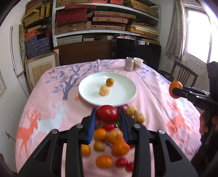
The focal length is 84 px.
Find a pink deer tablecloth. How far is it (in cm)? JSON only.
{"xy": [44, 108], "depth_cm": 26.8}
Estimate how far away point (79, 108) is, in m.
0.30
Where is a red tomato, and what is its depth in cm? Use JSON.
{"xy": [107, 114], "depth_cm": 10.2}
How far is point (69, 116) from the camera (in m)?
0.27
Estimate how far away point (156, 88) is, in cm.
40.5
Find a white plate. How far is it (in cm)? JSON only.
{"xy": [122, 94], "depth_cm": 36.7}
